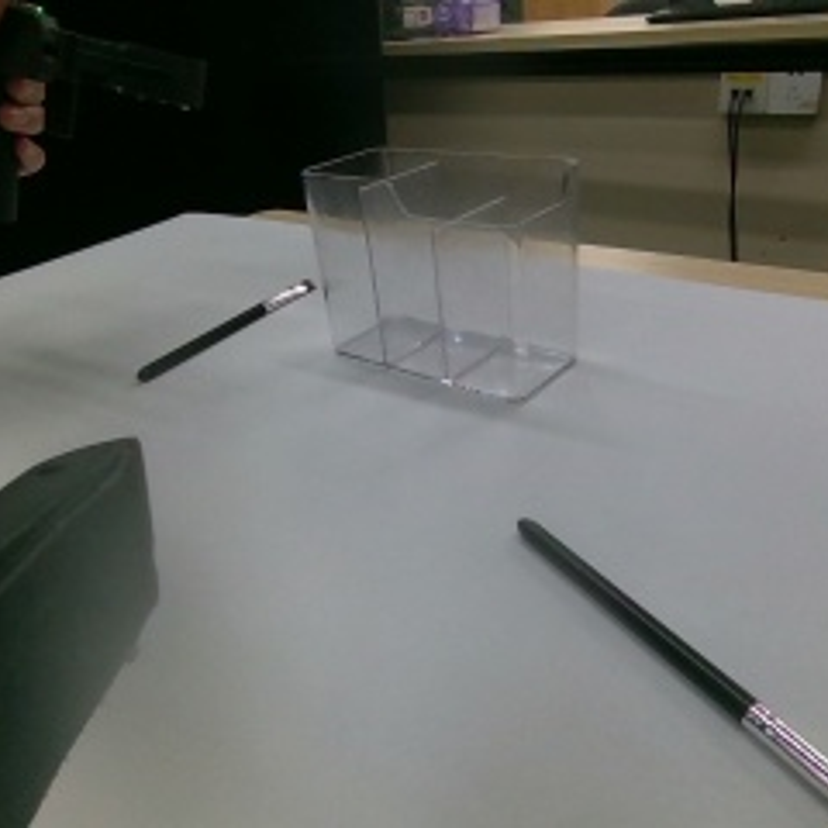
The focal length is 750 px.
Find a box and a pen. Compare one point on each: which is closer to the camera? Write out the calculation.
Box: pixel (439, 225), depth: about 33.0 cm
Pen: pixel (698, 671), depth: about 20.5 cm
Compare the depths: 20.5 < 33.0
Closer: pen
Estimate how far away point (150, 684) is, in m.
0.23
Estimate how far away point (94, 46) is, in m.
0.35
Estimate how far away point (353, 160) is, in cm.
39.6
